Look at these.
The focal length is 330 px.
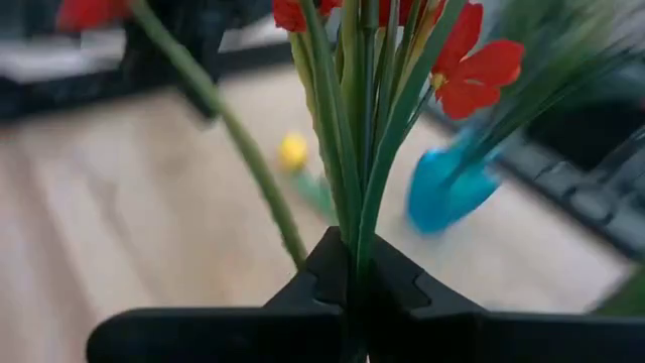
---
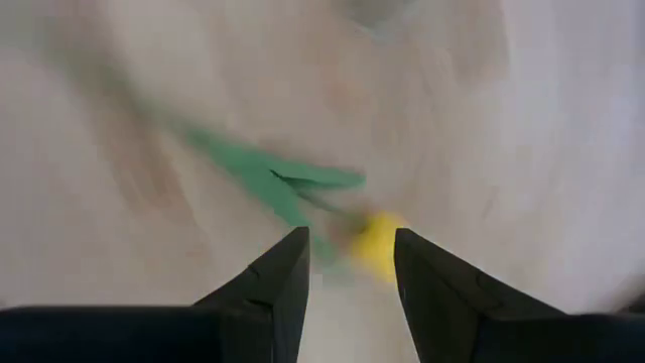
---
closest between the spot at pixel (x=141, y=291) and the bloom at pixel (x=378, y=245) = spot at pixel (x=141, y=291)
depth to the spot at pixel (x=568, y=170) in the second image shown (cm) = 29
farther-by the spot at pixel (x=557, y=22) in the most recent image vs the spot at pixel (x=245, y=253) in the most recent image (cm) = 5
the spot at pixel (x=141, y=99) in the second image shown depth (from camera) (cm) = 16
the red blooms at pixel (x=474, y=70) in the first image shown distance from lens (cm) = 10
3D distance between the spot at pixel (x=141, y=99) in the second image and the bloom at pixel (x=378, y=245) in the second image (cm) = 17
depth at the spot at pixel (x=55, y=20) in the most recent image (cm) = 14
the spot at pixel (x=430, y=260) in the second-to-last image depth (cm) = 37
